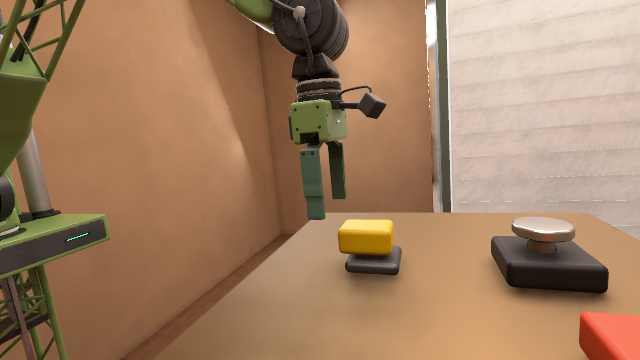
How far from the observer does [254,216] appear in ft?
8.905

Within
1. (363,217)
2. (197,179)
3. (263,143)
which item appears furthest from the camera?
(263,143)

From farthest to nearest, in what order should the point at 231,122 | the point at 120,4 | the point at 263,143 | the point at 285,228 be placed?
the point at 285,228 → the point at 263,143 → the point at 231,122 → the point at 120,4

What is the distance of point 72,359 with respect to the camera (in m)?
1.290

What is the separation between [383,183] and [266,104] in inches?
55.27

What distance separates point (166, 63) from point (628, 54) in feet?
7.692

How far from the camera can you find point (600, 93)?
4.278 feet

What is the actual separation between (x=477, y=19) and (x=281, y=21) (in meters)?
1.420

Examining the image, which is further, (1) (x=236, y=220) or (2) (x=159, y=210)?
(1) (x=236, y=220)

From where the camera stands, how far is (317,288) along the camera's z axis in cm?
40.7

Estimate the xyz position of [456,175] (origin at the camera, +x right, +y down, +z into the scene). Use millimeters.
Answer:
(718, -24, 1551)

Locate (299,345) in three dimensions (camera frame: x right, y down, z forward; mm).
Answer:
(-21, 168, 300)

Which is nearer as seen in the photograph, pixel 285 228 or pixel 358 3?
pixel 358 3

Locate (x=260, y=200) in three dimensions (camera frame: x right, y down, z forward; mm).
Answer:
(-570, 196, 2824)

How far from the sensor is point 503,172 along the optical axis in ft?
4.852

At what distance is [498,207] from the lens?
151.4 centimetres

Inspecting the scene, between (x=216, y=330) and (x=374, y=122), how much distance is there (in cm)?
251.2

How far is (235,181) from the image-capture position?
8.068 feet

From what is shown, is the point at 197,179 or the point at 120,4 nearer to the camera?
the point at 120,4

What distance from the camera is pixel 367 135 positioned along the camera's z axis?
2712 mm

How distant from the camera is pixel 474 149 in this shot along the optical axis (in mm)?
1502

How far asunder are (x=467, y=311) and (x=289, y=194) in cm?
279.1

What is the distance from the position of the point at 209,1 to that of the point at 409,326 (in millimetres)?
2615
